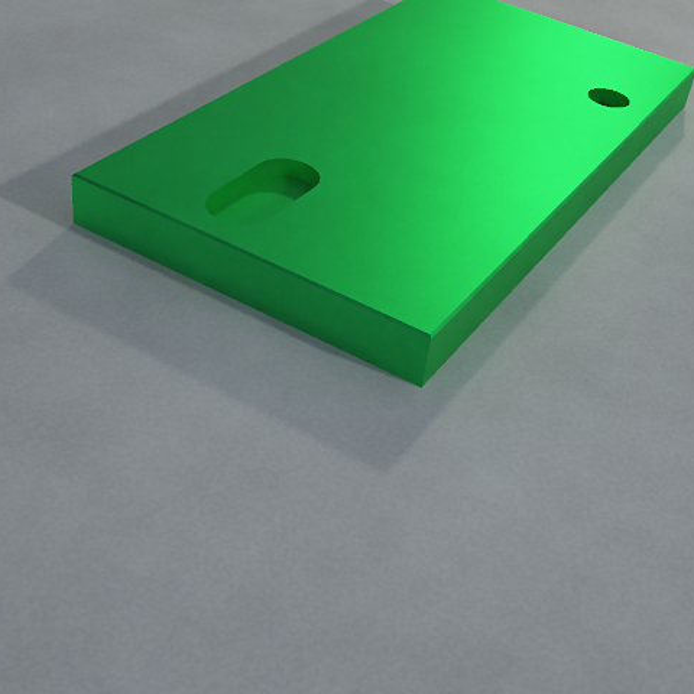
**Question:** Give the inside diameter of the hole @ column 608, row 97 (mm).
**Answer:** 10 millimeters

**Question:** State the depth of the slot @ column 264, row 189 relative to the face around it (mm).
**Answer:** 4 millimeters

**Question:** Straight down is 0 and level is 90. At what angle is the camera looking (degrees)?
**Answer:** 52 deg

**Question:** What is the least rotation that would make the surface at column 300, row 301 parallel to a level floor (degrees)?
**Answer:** 90 deg

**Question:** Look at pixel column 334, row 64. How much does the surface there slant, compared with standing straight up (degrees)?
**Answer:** 90 deg

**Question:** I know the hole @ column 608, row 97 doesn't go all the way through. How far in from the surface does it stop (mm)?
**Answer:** 4 millimeters

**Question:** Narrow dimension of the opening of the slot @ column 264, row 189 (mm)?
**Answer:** 13 millimeters

